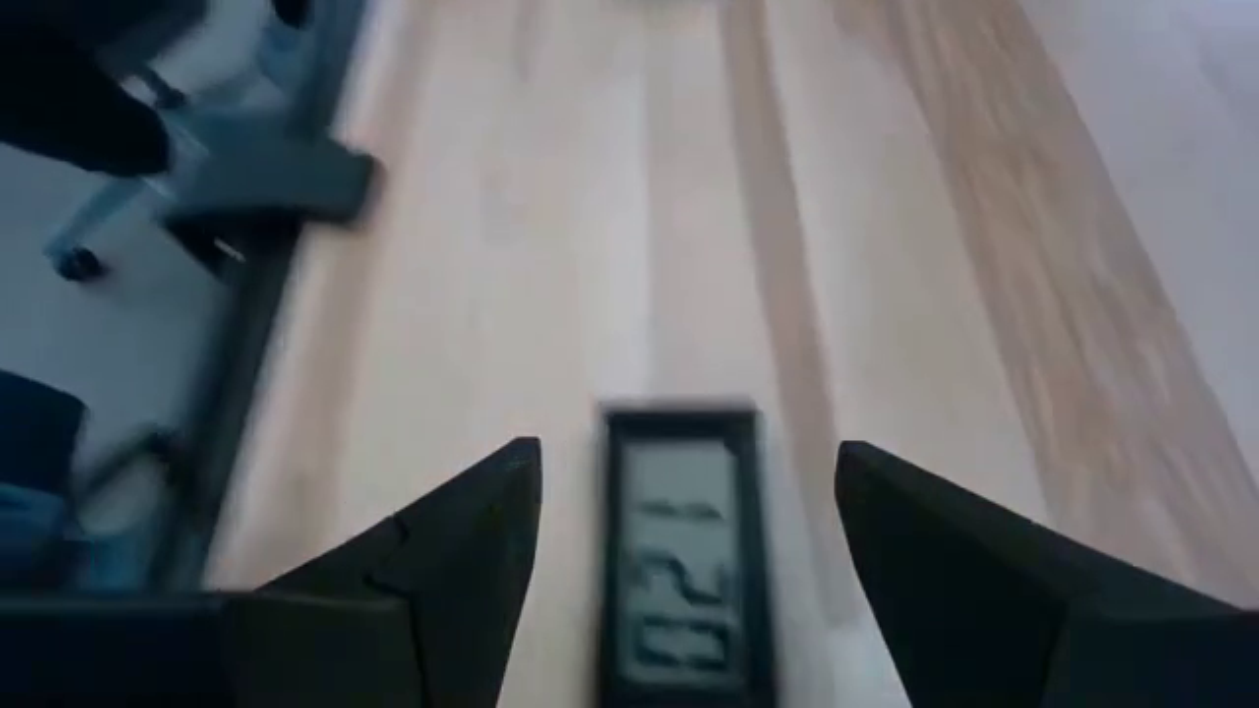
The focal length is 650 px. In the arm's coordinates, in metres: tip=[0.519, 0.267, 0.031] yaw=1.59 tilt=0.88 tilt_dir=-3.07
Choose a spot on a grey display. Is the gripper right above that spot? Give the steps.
Grey display: at (677, 571)
Where the gripper would land: (689, 506)
Offset right in the picture ≈ -0.002 m
Offset up in the picture ≈ -0.013 m
Picture right, in the arm's axes = (cos(yaw), sin(yaw)) = (cos(1.59), sin(1.59)) = (-0.019, 1.000)
Picture up, in the arm's axes = (-sin(yaw), cos(yaw)) = (-1.000, -0.019)
Move = offset right × picture right + offset up × picture up = -0.002 × (-0.019, 1.000) + (-0.013) × (-1.000, -0.019) = (0.013, -0.002) m
Target = tip + move = (0.519, 0.267) + (0.013, -0.002) = (0.532, 0.265) m
Length of the move = √(0.013² + (-0.002)²) = 0.013 m
Lined up (within 0.02 m)? 0.013 < 0.02, so yes
